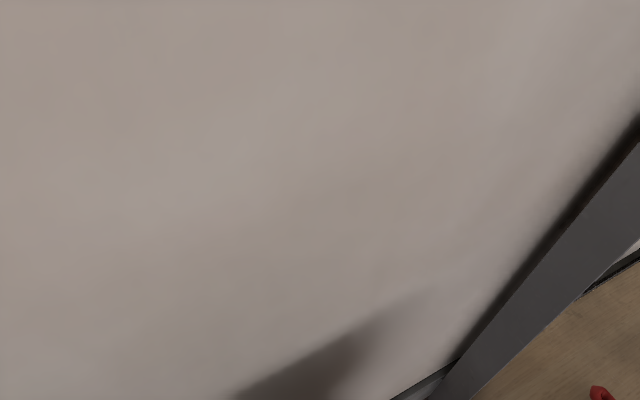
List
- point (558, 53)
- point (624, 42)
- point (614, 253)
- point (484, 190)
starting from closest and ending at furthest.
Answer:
1. point (558, 53)
2. point (624, 42)
3. point (484, 190)
4. point (614, 253)

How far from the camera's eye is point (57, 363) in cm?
18.7

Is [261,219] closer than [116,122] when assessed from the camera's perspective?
No

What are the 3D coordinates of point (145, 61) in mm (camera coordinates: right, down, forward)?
(-37, -29, 113)

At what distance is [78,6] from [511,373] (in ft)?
2.241

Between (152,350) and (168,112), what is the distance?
4.95 inches

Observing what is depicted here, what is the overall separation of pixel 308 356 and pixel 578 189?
216 millimetres

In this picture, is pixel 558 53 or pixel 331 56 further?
pixel 558 53

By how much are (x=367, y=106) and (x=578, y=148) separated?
19.0 centimetres

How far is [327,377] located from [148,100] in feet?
1.069

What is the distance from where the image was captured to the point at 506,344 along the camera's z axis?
514 millimetres

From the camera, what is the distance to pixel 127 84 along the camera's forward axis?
0.115 m

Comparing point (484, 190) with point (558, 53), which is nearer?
point (558, 53)

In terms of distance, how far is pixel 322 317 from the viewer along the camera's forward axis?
11.62 inches

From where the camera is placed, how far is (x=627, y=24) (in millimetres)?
218

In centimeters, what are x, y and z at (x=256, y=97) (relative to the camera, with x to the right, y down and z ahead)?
(-1.6, -2.6, 13.9)

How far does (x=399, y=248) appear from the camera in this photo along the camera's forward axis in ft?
0.907

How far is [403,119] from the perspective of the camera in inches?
7.24

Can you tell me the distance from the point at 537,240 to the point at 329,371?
0.191 meters

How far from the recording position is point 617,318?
72.3 centimetres

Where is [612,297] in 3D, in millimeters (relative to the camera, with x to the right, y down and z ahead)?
(403, 134, 741)

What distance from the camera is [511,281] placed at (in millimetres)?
492

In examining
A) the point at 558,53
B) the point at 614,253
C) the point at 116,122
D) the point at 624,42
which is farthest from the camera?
the point at 614,253
